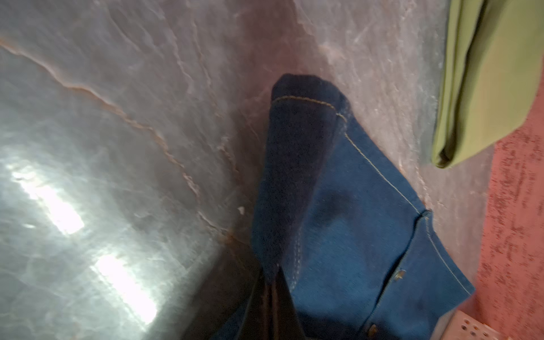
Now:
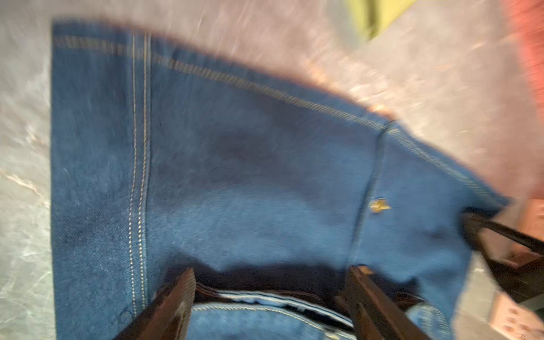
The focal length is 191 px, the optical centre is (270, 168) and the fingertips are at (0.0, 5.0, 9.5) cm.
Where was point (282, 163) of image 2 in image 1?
[360, 226]
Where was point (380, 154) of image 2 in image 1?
[413, 234]
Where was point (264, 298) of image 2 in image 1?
out of view
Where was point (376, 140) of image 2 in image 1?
[414, 223]
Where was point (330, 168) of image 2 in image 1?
[383, 238]
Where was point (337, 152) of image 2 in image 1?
[391, 226]
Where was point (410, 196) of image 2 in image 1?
[414, 270]
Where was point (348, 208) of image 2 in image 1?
[382, 274]
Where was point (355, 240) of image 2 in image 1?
[378, 302]
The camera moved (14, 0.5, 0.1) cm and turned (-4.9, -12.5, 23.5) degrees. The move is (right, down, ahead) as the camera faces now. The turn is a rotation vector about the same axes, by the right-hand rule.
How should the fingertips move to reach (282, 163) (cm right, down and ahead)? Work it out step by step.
Match in image 1: (360, 226)
Lens distortion: small
With the camera's turn undone = (360, 226) rotated by (4.9, 12.5, -23.5) degrees = (430, 161)
Disparity in x = 430 - 282 = 148 px
Pixels from centre = 430 - 270 = 160 px
Depth = (focal length × move right - pixels from centre × move ahead) / disparity = (191 × 14 - 160 × 0.1) / 148 = (2674 - 16) / 148 = 2658 / 148 = 18.0 cm
Right of the camera = (x - centre x) × depth / focal length = (282 - 270) × 18.0 / 191 = 1.1 cm
Down from the camera = (y - centre y) × depth / focal length = (163 - 168) × 18.0 / 191 = -0.5 cm
Offset = (right, down, depth) - fingertips = (1.1, -0.5, 18.0) - (0.0, 5.0, 9.5) = (1.1, -5.5, 8.5) cm
Between the fingers? no
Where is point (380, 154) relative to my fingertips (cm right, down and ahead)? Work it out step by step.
Match in image 1: (413, 234)
Lens distortion: small
With the camera's turn undone = (413, 234) rotated by (4.9, 12.5, -23.5) degrees = (505, 145)
Disparity in x = 505 - 380 = 125 px
Pixels from centre = 505 - 270 = 235 px
Depth = (focal length × move right - pixels from centre × move ahead) / disparity = (191 × 14 - 235 × 0.1) / 125 = (2674 - 23.5) / 125 = 2650.5 / 125 = 21.2 cm
Right of the camera ≈ 12.3 cm
Down from the camera ≈ -1.4 cm
Offset = (right, down, depth) - fingertips = (12.3, -1.4, 21.2) - (0.0, 5.0, 9.5) = (12.3, -6.4, 11.7) cm
Between the fingers? no
